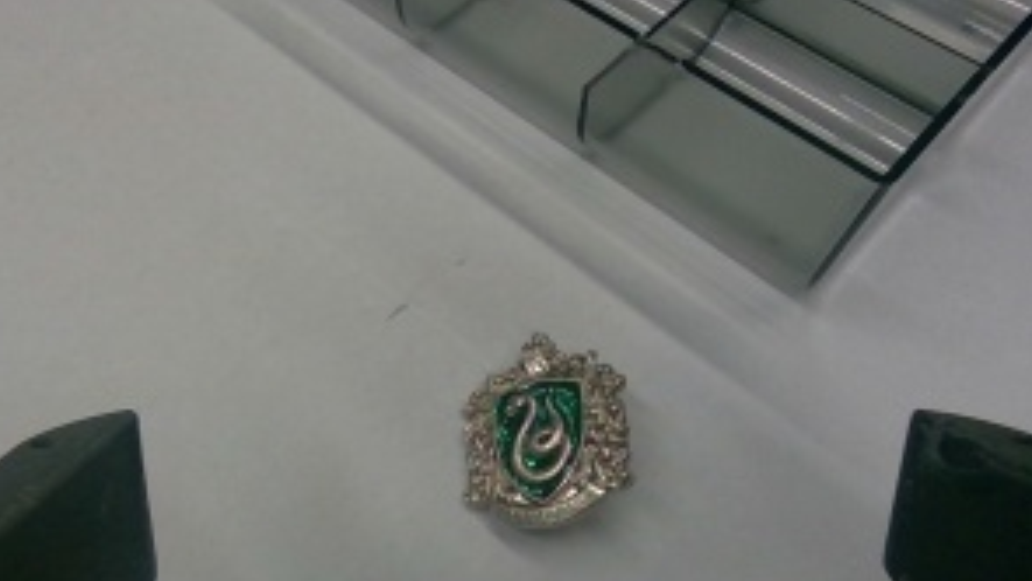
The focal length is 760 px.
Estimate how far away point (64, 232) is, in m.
0.18
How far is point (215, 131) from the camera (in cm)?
19.6
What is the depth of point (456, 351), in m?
0.17
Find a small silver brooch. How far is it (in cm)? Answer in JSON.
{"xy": [547, 414], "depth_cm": 14.8}
